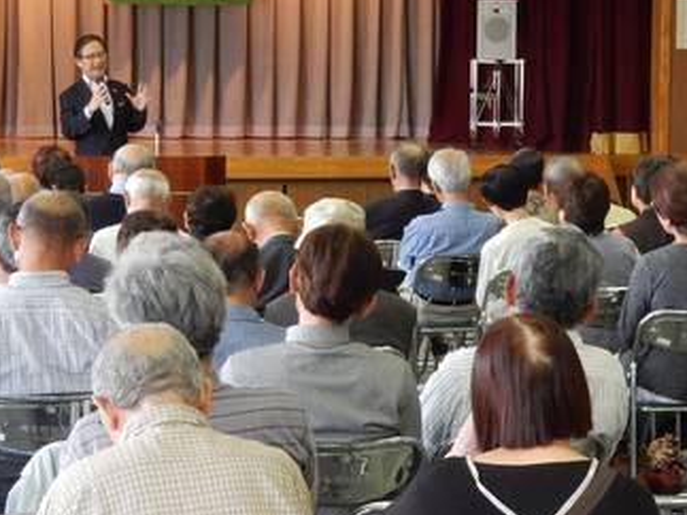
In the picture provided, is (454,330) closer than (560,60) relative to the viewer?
Yes

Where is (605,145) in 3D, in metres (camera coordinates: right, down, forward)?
(1.95, -0.83, 15.62)

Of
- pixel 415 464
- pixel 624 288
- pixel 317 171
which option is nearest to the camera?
pixel 415 464

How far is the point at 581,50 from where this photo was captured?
16160mm

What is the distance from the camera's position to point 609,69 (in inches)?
625

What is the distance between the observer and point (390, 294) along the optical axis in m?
6.36

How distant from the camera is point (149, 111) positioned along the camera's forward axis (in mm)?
16635

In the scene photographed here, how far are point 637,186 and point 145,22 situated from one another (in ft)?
26.8

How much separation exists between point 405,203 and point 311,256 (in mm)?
4491

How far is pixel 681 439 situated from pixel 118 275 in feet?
10.5

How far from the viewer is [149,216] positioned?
6.69 metres

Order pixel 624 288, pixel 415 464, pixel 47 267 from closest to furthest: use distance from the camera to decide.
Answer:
1. pixel 415 464
2. pixel 47 267
3. pixel 624 288

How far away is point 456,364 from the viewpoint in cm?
500

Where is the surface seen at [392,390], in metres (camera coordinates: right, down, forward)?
(0.11, 0.30, 4.78)

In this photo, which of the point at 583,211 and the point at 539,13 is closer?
the point at 583,211

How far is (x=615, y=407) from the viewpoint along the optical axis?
16.4 feet

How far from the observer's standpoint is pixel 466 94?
16.5 meters

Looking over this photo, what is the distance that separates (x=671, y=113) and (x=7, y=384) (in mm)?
10659

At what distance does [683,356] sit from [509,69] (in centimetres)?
990

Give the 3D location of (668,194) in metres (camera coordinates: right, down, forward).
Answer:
(1.08, -0.21, 6.93)

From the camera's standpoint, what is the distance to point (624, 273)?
7.63 metres

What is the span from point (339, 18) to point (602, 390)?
12055 millimetres
